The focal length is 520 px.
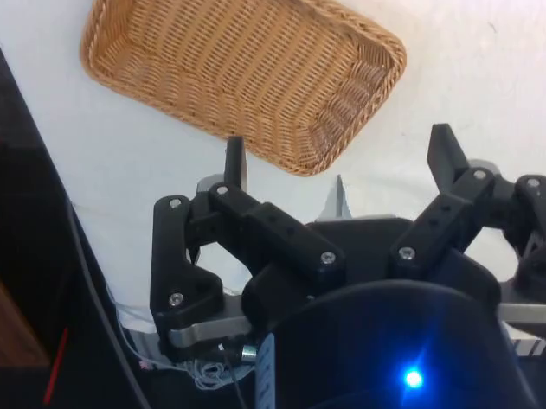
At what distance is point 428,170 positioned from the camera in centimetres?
71.8

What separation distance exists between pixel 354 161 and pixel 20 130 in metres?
1.326

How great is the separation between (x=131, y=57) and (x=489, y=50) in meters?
0.394

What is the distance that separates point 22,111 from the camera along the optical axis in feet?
5.227

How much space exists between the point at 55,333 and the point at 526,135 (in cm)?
102.4

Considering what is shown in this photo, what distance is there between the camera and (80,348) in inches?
45.82

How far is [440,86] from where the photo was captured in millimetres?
629

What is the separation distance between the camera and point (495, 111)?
0.654 meters

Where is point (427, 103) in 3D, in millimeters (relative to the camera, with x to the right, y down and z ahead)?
(187, -123, 645)

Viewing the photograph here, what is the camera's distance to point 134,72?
22.10 inches

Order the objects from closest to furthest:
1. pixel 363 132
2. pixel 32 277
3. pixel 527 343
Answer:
pixel 363 132
pixel 527 343
pixel 32 277

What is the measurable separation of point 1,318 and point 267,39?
77.7cm

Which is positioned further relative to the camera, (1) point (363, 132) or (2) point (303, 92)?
(1) point (363, 132)

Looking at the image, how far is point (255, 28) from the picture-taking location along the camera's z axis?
1.843 ft

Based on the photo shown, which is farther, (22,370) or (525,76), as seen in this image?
(22,370)

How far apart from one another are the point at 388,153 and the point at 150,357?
0.646 m

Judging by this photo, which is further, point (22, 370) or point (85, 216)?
point (22, 370)

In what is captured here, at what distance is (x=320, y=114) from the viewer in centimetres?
63.3

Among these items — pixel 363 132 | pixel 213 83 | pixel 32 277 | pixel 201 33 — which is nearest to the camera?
pixel 201 33

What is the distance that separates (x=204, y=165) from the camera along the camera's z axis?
2.326ft

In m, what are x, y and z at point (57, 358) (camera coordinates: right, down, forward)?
(-0.470, 0.336, 1.152)

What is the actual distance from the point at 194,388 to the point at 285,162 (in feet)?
2.280

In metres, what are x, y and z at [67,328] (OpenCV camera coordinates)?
(-0.467, 0.281, 1.197)
